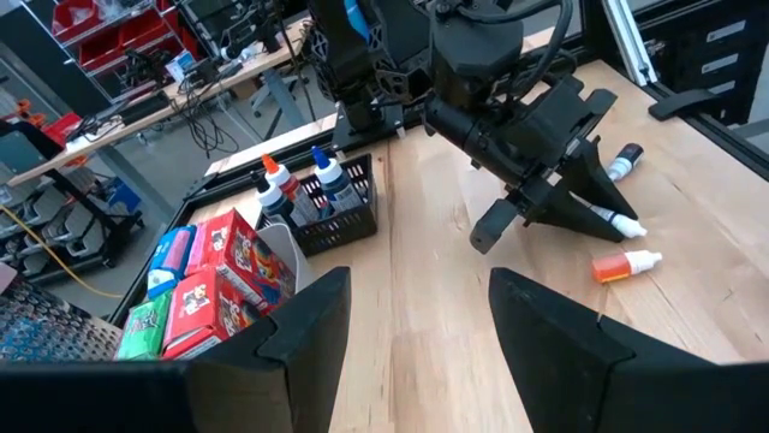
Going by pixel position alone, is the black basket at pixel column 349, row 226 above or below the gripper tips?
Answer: above
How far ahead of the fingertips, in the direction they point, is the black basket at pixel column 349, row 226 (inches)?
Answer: roughly 12.8 in
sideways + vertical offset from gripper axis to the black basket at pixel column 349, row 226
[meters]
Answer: left by 0.056 m / down by 0.105 m
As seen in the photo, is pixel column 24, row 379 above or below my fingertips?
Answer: below
